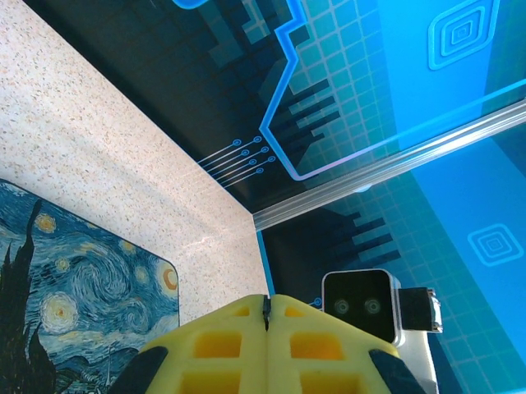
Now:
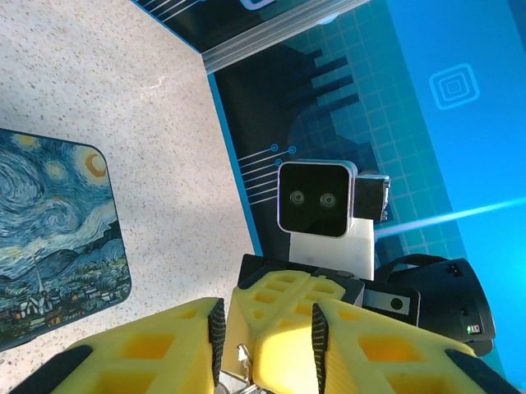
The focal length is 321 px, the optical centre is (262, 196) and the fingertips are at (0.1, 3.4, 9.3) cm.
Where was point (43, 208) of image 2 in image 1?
[126, 304]
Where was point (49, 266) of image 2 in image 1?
[119, 361]
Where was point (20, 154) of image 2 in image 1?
[122, 256]
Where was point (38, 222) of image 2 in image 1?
[120, 315]
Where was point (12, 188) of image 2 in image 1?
[110, 281]
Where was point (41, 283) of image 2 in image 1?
[109, 376]
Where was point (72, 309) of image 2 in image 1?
out of view
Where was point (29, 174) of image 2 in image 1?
[123, 273]
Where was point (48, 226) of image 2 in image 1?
[126, 321]
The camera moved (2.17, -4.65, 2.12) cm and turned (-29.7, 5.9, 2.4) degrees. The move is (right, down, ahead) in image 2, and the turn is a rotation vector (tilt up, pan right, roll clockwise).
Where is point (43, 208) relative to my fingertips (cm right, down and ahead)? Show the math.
Same point in image 1: (126, 304)
Lens distortion: small
With the camera's turn undone = (126, 304) rotated by (29.7, -5.9, -2.4) degrees = (92, 140)
Shift in y = 140 - 208 = -68 px
Pixels from centre = 140 - 196 = -56 px
Depth = (focal length × move down - pixels from centre × move ahead) / shift = (321 × (-4.65) - (-56) × 2.12) / (-68) = (-1492.65 - (-118.72)) / (-68) = -1373.93 / (-68) = 20.2 cm
Right of the camera ≈ -14.1 cm
Down from the camera ≈ 0.8 cm
From the fingertips = (right, down, depth) - fingertips = (-14.1, 0.8, 20.2) - (0.1, 3.4, 9.3) = (-14.2, -2.6, 10.9) cm
Is that point where the fingertips would close? no
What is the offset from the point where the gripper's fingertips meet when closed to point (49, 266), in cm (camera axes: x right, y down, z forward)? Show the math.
Same point in image 1: (119, 361)
Lens distortion: small
With the camera's turn undone = (119, 361) rotated by (29.7, -5.9, -2.4) degrees = (100, 191)
Shift in y = 191 - 266 = -75 px
Pixels from centre = 191 - 196 = -5 px
Depth = (focal length × move down - pixels from centre × move ahead) / shift = (321 × (-4.65) - (-5) × 2.12) / (-75) = (-1492.65 - (-10.6)) / (-75) = -1482.05 / (-75) = 19.8 cm
Right of the camera ≈ -13.4 cm
Down from the camera ≈ 4.4 cm
From the fingertips = (right, down, depth) - fingertips = (-13.4, 4.4, 19.8) - (0.1, 3.4, 9.3) = (-13.5, 1.0, 10.5) cm
Is that point where the fingertips would close? no
